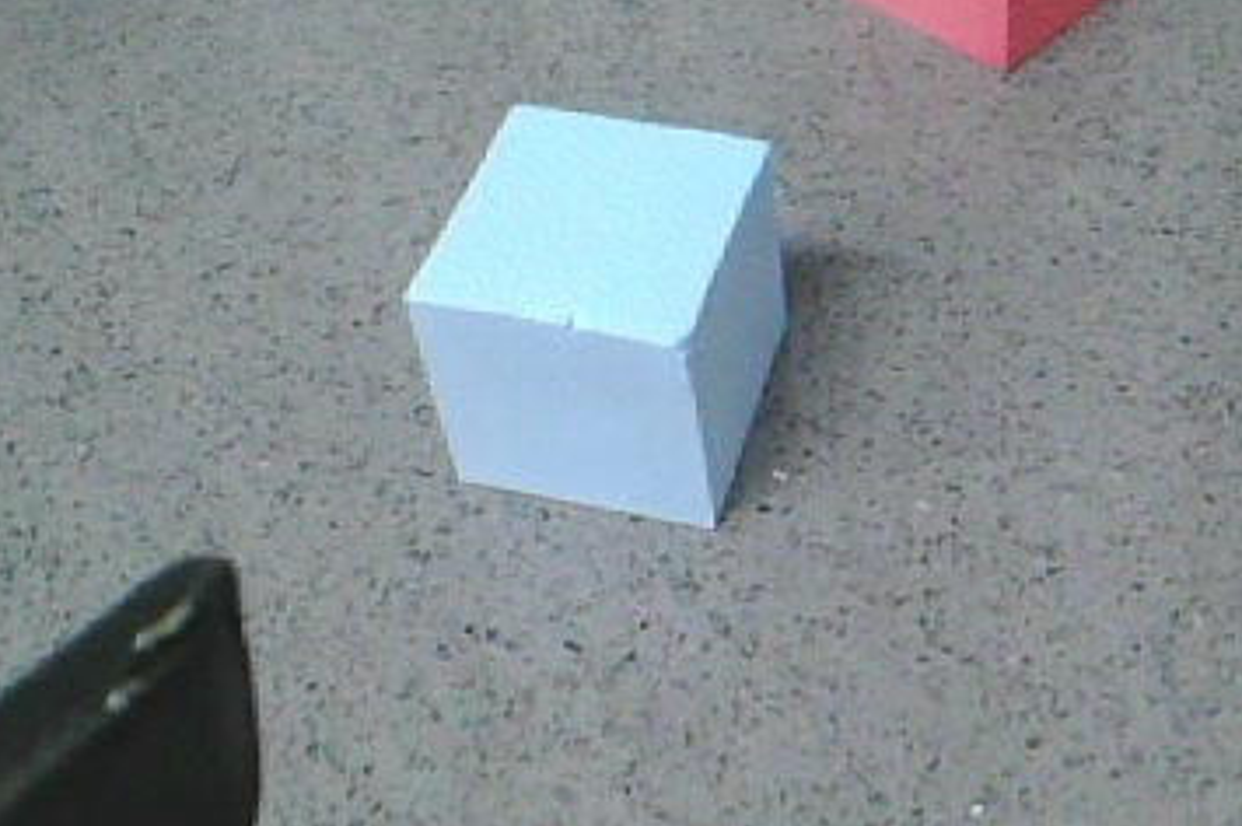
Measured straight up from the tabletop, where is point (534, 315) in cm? 6.0 cm
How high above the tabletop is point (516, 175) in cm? 6.0 cm
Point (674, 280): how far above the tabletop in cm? 6.0 cm
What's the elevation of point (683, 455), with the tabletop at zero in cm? 2.5 cm
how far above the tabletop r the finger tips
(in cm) 20.2 cm
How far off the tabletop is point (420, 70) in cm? 0.0 cm
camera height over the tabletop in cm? 30.7 cm
